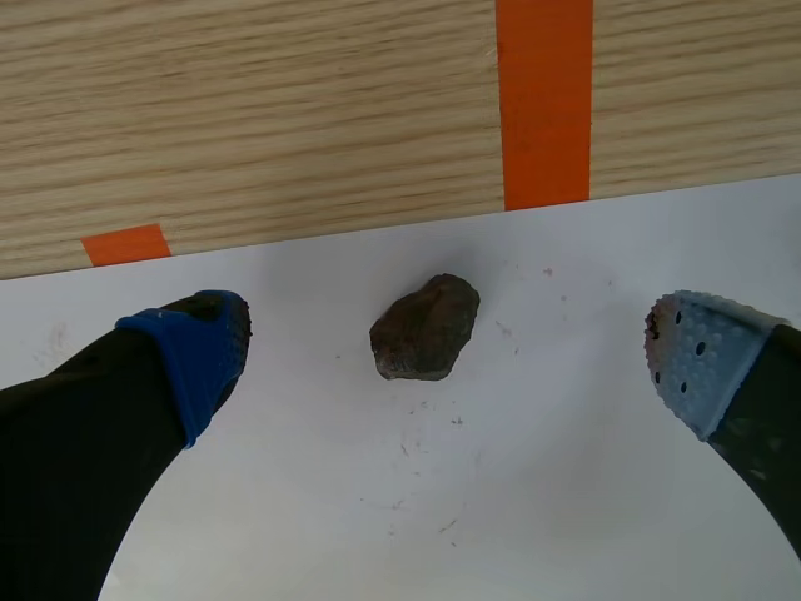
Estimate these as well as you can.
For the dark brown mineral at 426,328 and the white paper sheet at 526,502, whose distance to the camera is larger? The white paper sheet.
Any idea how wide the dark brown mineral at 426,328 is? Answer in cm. 2.1cm.
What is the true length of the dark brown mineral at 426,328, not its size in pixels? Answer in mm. 30mm.
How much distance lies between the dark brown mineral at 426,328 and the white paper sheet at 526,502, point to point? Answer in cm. 8.0cm.
